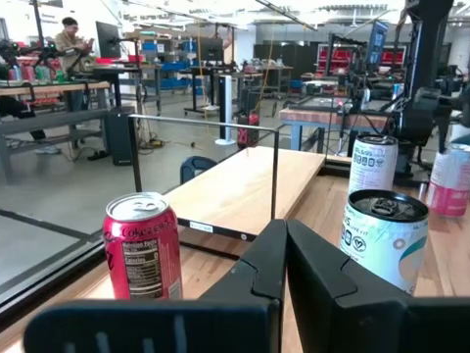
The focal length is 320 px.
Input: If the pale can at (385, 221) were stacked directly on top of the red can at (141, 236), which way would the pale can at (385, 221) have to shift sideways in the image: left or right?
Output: left
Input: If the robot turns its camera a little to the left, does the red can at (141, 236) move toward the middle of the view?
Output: yes
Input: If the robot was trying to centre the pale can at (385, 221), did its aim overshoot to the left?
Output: yes
